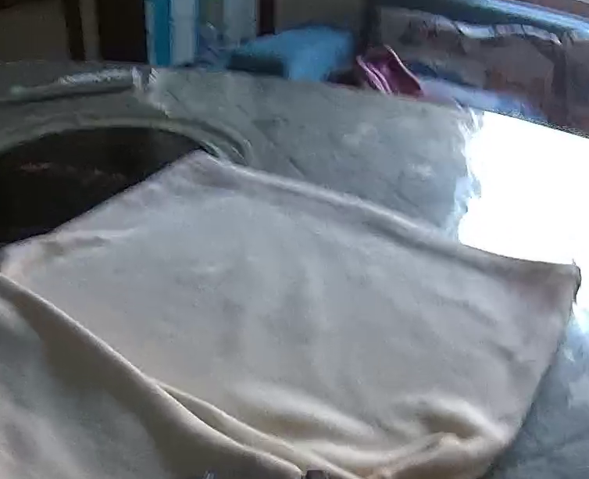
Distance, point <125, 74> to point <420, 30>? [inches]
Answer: 54.0 in
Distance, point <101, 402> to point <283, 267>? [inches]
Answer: 5.4 in
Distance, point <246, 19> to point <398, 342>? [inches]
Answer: 173.8 in
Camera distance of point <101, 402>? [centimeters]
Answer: I'd estimate 20.9 cm.
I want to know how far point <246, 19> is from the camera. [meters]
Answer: I'd estimate 4.292 m.
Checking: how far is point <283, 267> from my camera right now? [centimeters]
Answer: It's about 31.8 cm away.
